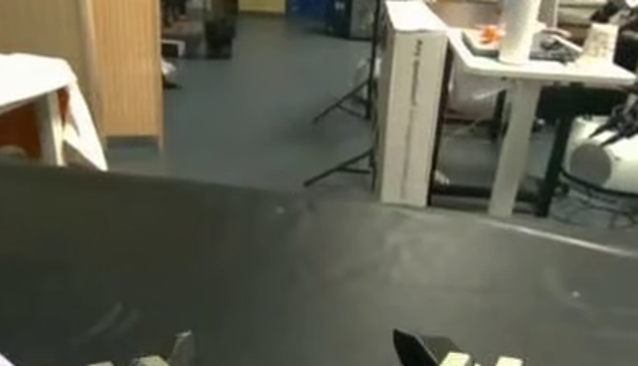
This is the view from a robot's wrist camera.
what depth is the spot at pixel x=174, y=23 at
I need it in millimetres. 5205mm
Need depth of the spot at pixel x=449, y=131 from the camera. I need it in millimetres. 3367mm
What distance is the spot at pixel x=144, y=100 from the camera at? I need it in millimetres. 2686mm
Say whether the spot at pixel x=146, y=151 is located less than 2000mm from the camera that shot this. No
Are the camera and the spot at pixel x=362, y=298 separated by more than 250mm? Yes
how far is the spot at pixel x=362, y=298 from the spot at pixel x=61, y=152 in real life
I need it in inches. 42.2in
